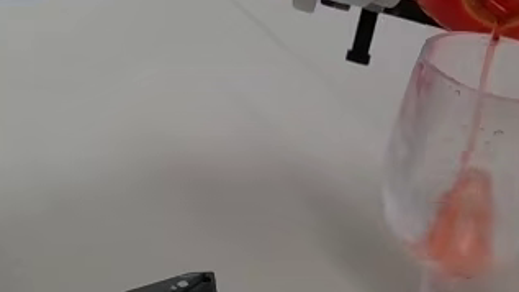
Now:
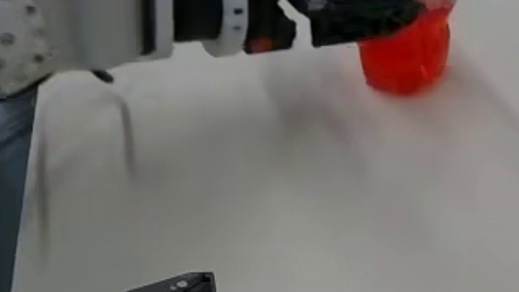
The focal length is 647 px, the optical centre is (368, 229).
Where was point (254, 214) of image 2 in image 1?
[45, 233]
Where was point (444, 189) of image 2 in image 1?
[221, 194]
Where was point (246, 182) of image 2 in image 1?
[33, 209]
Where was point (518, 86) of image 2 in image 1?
[277, 110]
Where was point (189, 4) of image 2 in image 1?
moved
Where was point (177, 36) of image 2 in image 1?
moved
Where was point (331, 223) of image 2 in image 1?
[121, 233]
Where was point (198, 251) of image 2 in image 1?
out of view
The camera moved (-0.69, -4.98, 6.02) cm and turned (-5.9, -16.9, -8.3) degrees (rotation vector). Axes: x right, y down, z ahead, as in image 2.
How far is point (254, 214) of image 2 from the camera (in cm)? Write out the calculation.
In image 1: (45, 233)
Lens distortion: small
With the camera's turn undone = (45, 233) rotated by (5.9, 16.9, 8.3) degrees = (263, 139)
Disparity in y = 139 - 214 = -75 px
Pixels from centre = 139 - 229 = -90 px
Depth = (focal length * move down - pixels from centre * move ahead) / disparity = (647 * (-4.98) - (-90) * 6.02) / (-75) = (-3222.06 - (-541.8)) / (-75) = -2680.26 / (-75) = 35.7 cm
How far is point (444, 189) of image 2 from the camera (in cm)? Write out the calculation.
In image 1: (221, 194)
Lens distortion: small
With the camera's turn undone = (221, 194) rotated by (5.9, 16.9, 8.3) degrees = (425, 121)
Disparity in y = 121 - 189 = -68 px
Pixels from centre = 121 - 229 = -108 px
Depth = (focal length * move down - pixels from centre * move ahead) / disparity = (647 * (-4.98) - (-108) * 6.02) / (-68) = (-3222.06 - (-650.16)) / (-68) = -2571.9 / (-68) = 37.8 cm
